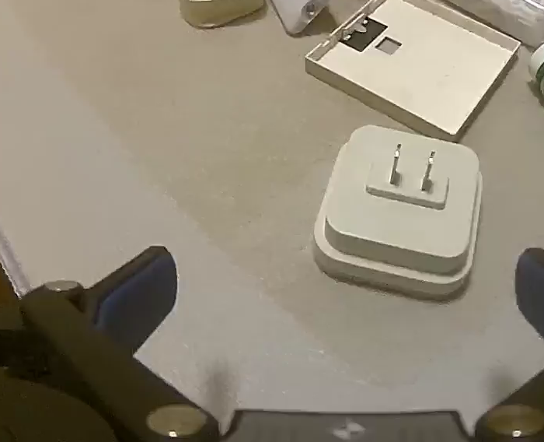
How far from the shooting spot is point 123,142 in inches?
10.92

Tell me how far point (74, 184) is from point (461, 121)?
0.611 ft

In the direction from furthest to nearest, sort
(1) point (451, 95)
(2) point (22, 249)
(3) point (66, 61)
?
(3) point (66, 61), (1) point (451, 95), (2) point (22, 249)

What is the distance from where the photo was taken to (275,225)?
0.249 meters

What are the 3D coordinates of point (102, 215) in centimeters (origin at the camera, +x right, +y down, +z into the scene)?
(-7.7, -0.1, 25.6)

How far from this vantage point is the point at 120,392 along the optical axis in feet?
0.236

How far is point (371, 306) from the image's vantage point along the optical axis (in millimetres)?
227

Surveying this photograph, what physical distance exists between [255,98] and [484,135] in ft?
0.383

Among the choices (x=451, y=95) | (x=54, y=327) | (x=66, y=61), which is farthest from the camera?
(x=66, y=61)

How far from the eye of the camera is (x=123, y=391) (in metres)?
0.072

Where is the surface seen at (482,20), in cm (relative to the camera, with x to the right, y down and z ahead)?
(12.5, -11.8, 31.4)

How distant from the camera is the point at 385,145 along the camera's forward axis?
0.233 meters

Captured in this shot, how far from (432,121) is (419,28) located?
0.072 metres

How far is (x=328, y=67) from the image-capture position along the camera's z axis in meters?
0.286

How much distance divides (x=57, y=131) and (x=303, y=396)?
178mm

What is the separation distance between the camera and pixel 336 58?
0.300m

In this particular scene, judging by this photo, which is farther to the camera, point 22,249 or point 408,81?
point 408,81

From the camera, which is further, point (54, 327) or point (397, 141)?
point (397, 141)

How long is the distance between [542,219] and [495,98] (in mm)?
76

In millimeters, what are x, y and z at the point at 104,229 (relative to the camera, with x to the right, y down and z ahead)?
(-75, 5, 252)

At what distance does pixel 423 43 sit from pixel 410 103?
0.048 m

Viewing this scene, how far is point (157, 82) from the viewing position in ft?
0.975

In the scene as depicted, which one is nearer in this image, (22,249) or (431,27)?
(22,249)
